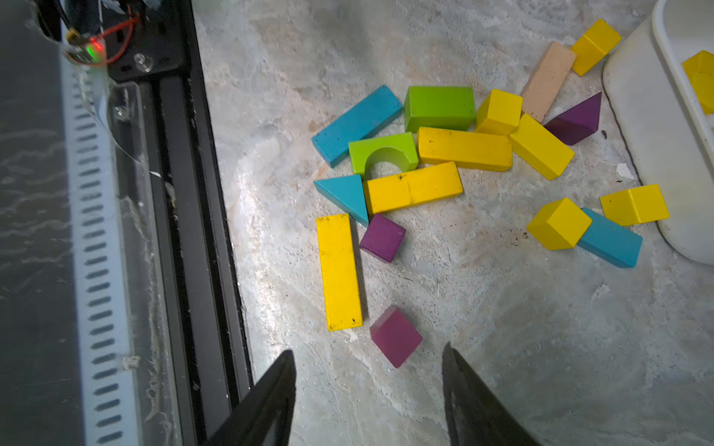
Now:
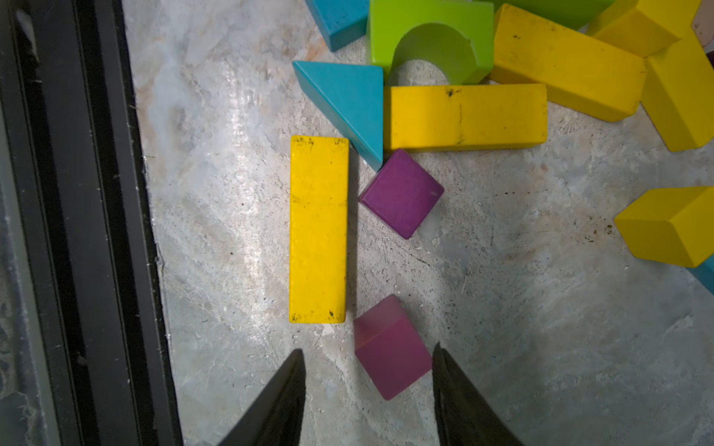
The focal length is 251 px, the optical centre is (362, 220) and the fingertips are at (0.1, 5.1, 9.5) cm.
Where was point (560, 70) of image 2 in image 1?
[460, 152]
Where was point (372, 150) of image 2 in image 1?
[362, 217]
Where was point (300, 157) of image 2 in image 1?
[322, 228]
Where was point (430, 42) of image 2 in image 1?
[385, 153]
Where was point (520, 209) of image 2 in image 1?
[462, 234]
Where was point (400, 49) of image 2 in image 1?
[368, 162]
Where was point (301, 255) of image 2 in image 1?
[330, 286]
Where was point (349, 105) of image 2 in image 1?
[345, 196]
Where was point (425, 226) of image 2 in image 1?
[404, 256]
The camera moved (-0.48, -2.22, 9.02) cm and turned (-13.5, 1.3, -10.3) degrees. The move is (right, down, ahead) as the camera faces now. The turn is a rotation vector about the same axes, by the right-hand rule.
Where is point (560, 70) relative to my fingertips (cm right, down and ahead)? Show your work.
In image 1: (460, 152)
Lens distortion: small
Without the rotation = (460, 152) rotated by (13.5, -1.3, 10.3) degrees = (479, 105)
Shift in x = 479 - 560 = -81 px
Pixels from centre = 479 - 362 = 117 px
Depth = (focal length × move right - pixels from centre × move ahead) / shift = (251 × (-0.48) - 117 × 9.02) / (-81) = (-120.48 - 1055.34) / (-81) = -1175.82 / (-81) = 14.5 cm
Right of the camera ≈ 11.4 cm
Down from the camera ≈ -8.1 cm
Offset = (right, down, depth) - fingertips = (11.4, -8.1, 14.5) - (0.1, 5.1, 9.5) = (11.3, -13.2, 5.0) cm
Would closing now pinch that exact spot? no
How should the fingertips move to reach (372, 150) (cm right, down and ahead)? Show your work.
In image 1: (362, 217)
Lens distortion: small
Without the rotation = (362, 217) rotated by (13.5, -1.3, 10.3) degrees = (362, 156)
Shift in x = 362 - 372 = -10 px
Pixels from centre = 362 - 362 = 0 px
Depth = (focal length × move right - pixels from centre × move ahead) / shift = (251 × (-0.48) - 0 × 9.02) / (-10) = (-120.48 - 0) / (-10) = -120.48 / (-10) = 12.0 cm
Right of the camera ≈ 0.5 cm
Down from the camera ≈ -3.1 cm
Offset = (right, down, depth) - fingertips = (0.5, -3.1, 12.0) - (0.1, 5.1, 9.5) = (0.4, -8.2, 2.5) cm
Would closing now pinch that exact spot? no
